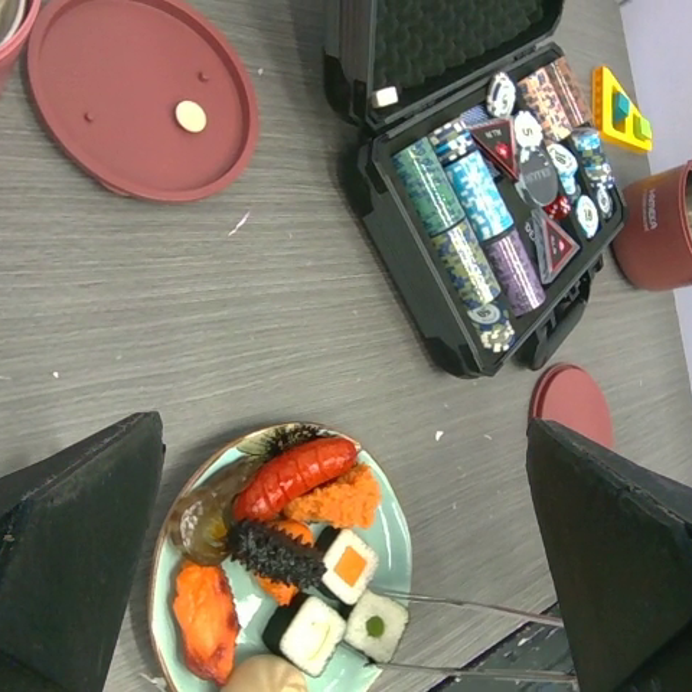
Operator: If a cloth is pulled across the picture starting from the right edge, which gets covered first: the sushi roll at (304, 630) or the red inner lid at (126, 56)?
Robot: The sushi roll.
Operator: Which way should the camera pan to push the red inner lid further from the centre of the view, left or right?
Robot: Right.
Operator: Taking image rows numbered from the top, is the row of the red inner lid minus the row of the sushi roll positive or negative?
Robot: Negative.
